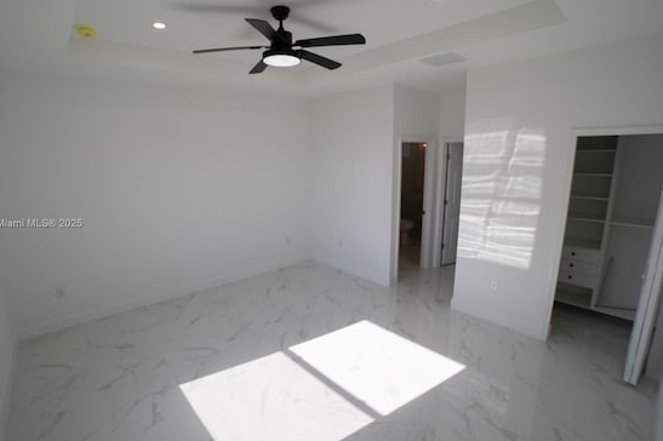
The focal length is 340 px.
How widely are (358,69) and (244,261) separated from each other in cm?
308

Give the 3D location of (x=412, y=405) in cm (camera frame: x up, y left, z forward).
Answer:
(-140, -61, 261)

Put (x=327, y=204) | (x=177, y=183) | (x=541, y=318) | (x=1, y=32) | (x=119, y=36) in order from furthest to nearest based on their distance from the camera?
1. (x=327, y=204)
2. (x=177, y=183)
3. (x=541, y=318)
4. (x=119, y=36)
5. (x=1, y=32)

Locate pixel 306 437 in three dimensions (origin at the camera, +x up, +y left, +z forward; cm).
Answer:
(-147, 18, 229)

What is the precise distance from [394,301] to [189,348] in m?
2.49

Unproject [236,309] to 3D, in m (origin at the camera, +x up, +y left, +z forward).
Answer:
(-1.10, 1.17, 4.15)

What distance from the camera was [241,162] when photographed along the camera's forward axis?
15.9ft

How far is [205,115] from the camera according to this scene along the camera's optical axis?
14.4 ft

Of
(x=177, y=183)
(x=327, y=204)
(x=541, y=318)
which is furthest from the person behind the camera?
(x=327, y=204)

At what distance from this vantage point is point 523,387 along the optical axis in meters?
2.85

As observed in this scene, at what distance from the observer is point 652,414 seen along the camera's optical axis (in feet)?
8.44

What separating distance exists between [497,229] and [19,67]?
4843 millimetres

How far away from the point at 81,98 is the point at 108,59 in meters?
0.72

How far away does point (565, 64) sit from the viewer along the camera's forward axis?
10.2ft

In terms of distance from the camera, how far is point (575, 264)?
13.1 ft

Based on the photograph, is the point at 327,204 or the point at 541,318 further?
the point at 327,204

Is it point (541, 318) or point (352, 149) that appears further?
point (352, 149)

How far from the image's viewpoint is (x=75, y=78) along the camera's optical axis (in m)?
3.41

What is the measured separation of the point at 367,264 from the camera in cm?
515

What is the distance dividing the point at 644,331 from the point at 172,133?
16.4 feet

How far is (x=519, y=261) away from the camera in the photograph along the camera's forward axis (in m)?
3.64

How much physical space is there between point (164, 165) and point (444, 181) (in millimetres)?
3958

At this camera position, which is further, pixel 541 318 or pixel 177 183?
pixel 177 183
